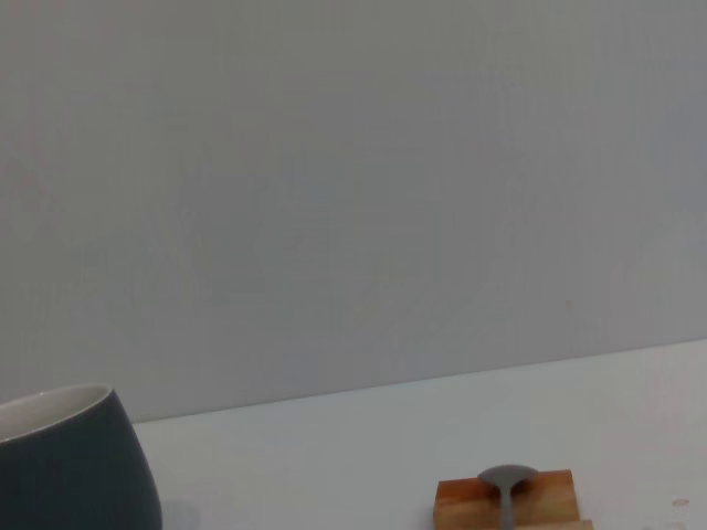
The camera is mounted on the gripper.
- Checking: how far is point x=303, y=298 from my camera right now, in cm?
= 52.1
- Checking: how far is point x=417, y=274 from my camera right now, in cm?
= 51.2
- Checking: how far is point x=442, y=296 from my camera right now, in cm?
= 51.6
